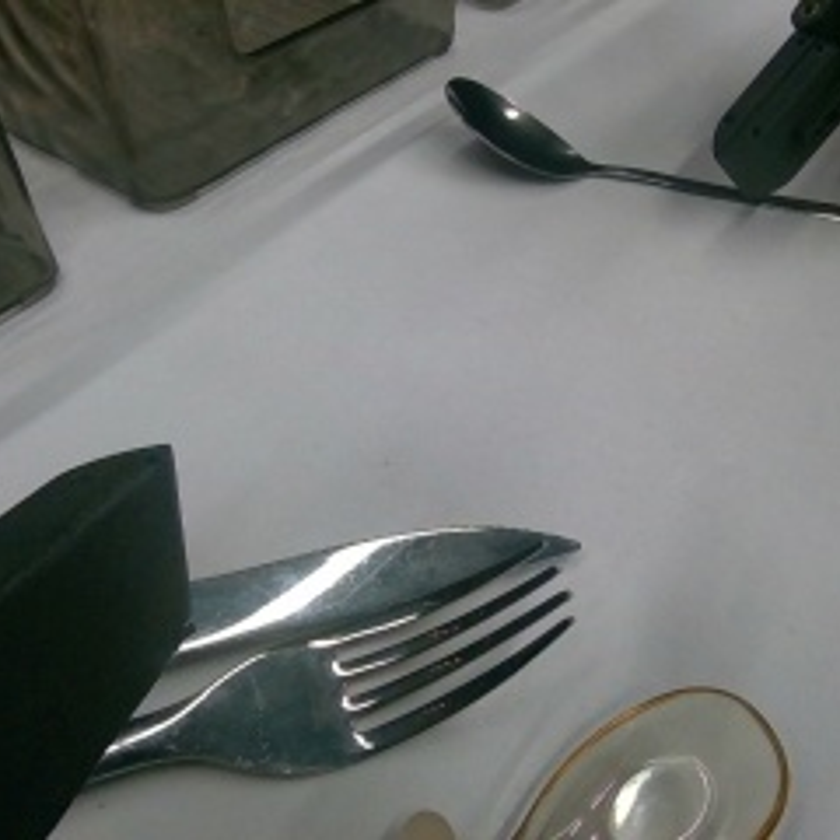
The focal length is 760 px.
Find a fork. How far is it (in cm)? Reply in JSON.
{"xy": [278, 722], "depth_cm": 12.6}
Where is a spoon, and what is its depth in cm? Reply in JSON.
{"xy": [516, 134], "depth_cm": 23.6}
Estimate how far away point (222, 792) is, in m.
0.121
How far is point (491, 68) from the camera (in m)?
0.291
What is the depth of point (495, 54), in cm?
30.0
